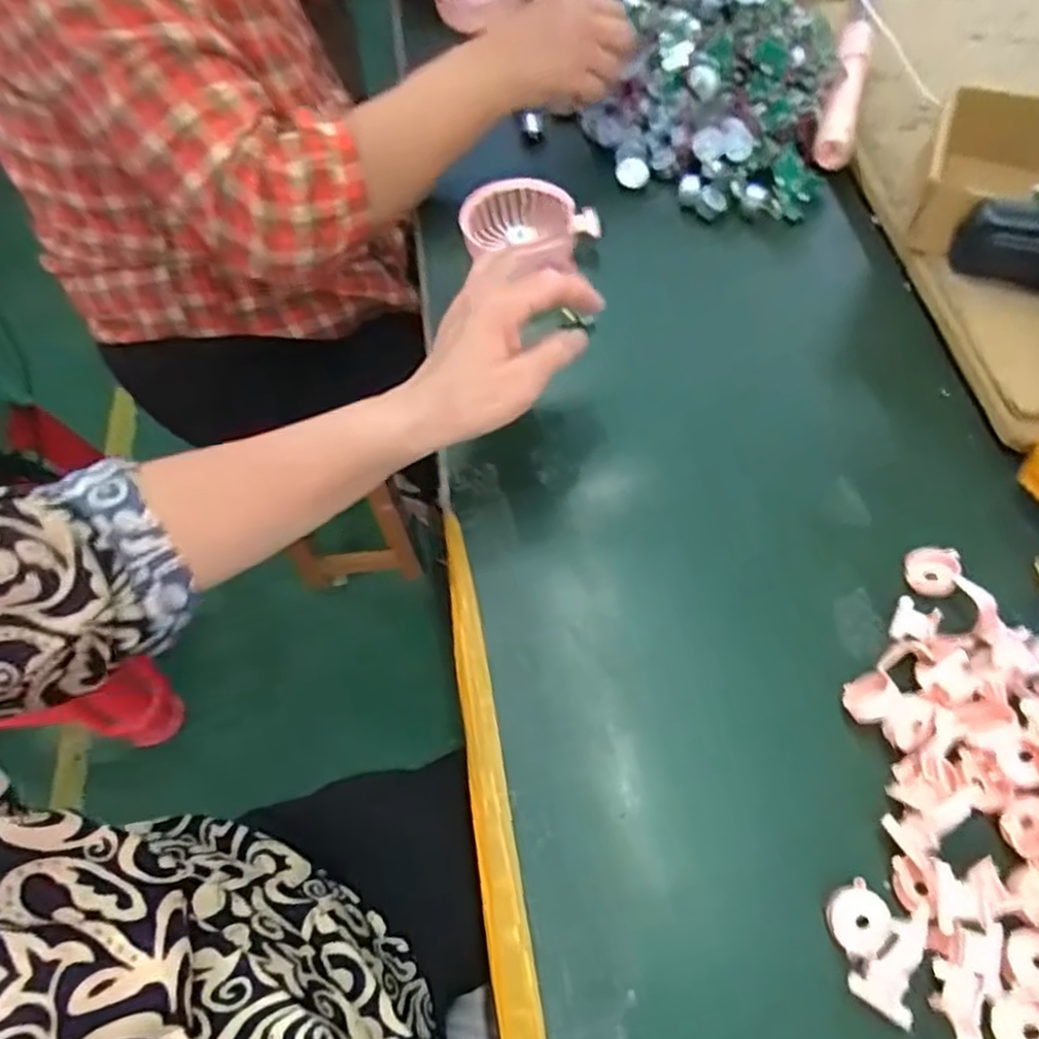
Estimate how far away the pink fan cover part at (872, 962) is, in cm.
34.9
